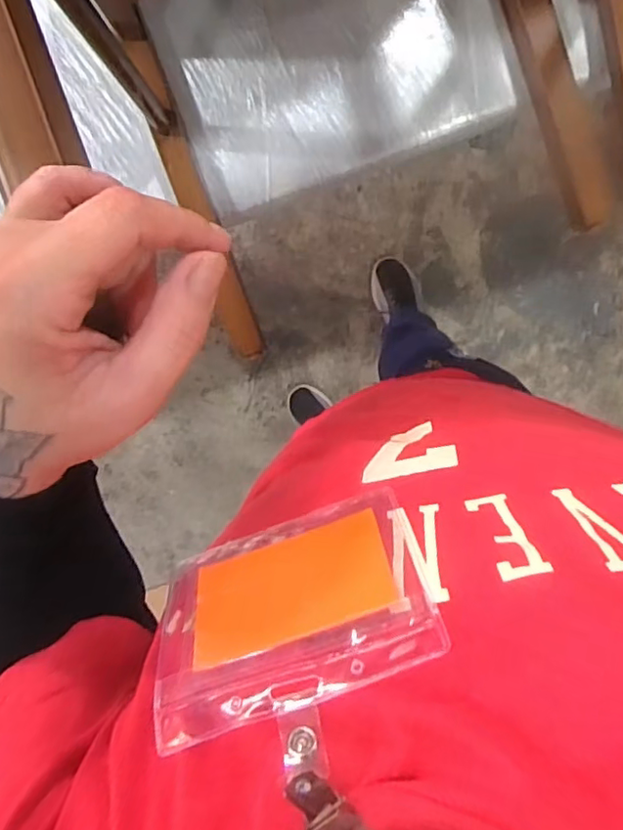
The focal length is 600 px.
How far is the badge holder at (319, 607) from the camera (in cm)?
22.6
